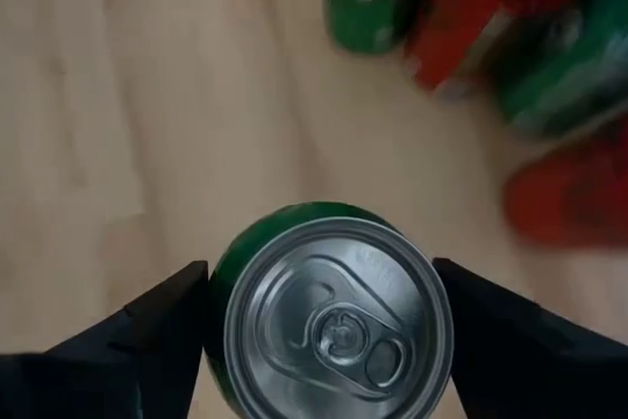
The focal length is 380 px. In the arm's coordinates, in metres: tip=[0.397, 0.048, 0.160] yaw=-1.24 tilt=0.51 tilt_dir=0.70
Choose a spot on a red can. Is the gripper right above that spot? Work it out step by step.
Red can: at (573, 203)
Going straight down, the gripper lands at: (314, 275)
Offset right in the picture ≈ 0.125 m
Offset up in the picture ≈ 0.032 m
Picture right, in the arm's axes = (cos(yaw), sin(yaw)) = (cos(-1.24), sin(-1.24)) = (0.325, -0.946)
Picture up, in the arm's axes = (-sin(yaw), cos(yaw)) = (0.946, 0.325)
Move = offset right · picture right + offset up · picture up = 0.125 · (0.325, -0.946) + 0.032 · (0.946, 0.325) = (0.071, -0.108) m
Goal = tip + move = (0.397, 0.048) + (0.071, -0.108) = (0.468, -0.060) m
Length of the move = √(0.071² + (-0.108)²) = 0.129 m
Lined up (within 0.02 m)? 0.129 ≥ 0.02, so no
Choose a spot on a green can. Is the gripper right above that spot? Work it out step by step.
Green can: at (368, 22)
Going straight down, the gripper lands at: (314, 275)
Offset right in the picture ≈ 0.024 m
Offset up in the picture ≈ 0.159 m
Picture right, in the arm's axes = (cos(yaw), sin(yaw)) = (cos(-1.24), sin(-1.24)) = (0.325, -0.946)
Picture up, in the arm's axes = (-sin(yaw), cos(yaw)) = (0.946, 0.325)
Move = offset right · picture right + offset up · picture up = 0.024 · (0.325, -0.946) + 0.159 · (0.946, 0.325) = (0.158, 0.029) m
Goal = tip + move = (0.397, 0.048) + (0.158, 0.029) = (0.555, 0.077) m
Length of the move = √(0.158² + 0.029²) = 0.161 m
Lined up (within 0.02 m)? 0.161 ≥ 0.02, so no
